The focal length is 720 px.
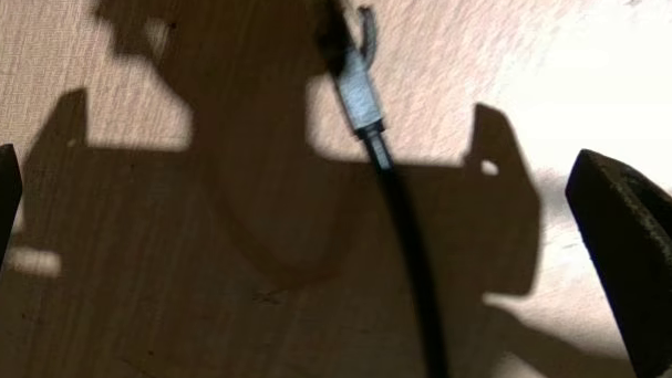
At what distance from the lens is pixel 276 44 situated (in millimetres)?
187

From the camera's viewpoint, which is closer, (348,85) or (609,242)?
(609,242)

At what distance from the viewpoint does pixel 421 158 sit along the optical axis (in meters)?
0.189

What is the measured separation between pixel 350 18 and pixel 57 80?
0.084m

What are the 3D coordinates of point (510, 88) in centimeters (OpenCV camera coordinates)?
(4.2, -2.4, 18.4)

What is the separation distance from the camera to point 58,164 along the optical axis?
201mm

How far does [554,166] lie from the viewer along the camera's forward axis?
0.612 ft

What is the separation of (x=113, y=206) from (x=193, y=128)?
34 mm

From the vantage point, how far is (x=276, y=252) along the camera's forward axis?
0.649 ft

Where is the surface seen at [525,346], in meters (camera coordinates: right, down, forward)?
(0.049, 0.041, 0.196)

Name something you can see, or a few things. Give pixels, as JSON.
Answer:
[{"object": "ethernet cable", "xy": [412, 258]}]

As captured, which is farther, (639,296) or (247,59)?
(247,59)

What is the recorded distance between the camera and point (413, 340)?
0.198m

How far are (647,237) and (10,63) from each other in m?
0.171

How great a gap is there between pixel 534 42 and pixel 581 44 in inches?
0.42

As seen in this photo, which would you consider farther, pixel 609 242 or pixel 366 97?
pixel 366 97

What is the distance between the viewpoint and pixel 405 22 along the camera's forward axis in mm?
183

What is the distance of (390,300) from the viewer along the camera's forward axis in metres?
0.197
